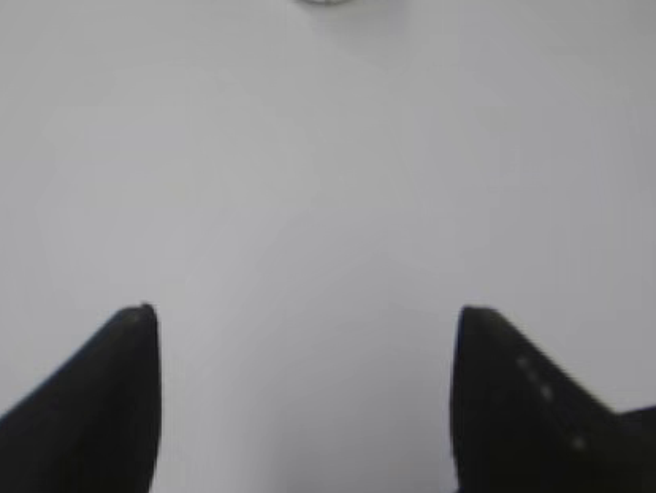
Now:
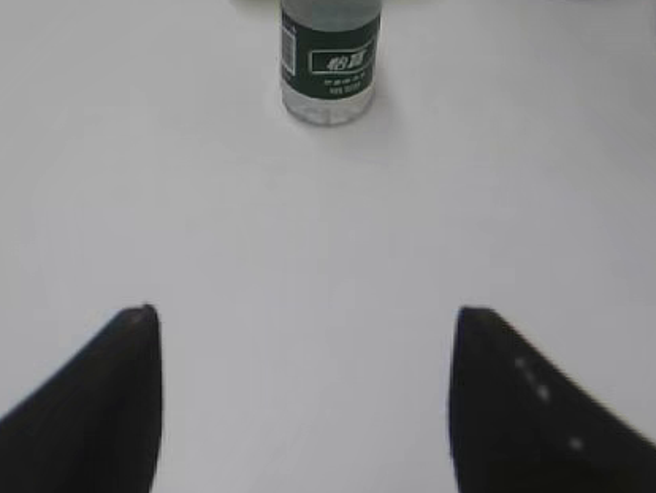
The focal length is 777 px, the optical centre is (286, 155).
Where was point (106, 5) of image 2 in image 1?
out of view
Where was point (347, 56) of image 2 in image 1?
out of view
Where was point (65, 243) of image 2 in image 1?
[56, 156]
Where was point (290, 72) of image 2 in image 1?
out of view
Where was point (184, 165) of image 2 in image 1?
[174, 59]
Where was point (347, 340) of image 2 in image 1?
[354, 256]
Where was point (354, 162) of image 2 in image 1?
[358, 50]
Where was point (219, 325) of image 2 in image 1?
[224, 244]
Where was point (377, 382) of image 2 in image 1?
[385, 300]
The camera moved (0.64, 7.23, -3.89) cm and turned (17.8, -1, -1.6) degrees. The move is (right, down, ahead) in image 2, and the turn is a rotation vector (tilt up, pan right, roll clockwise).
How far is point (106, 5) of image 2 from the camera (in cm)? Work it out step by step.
In image 1: out of view, so can't triangulate
Estimated depth ≈ 55.9 cm
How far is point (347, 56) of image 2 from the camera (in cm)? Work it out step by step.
In image 1: out of view, so can't triangulate
Estimated depth ≈ 43.8 cm
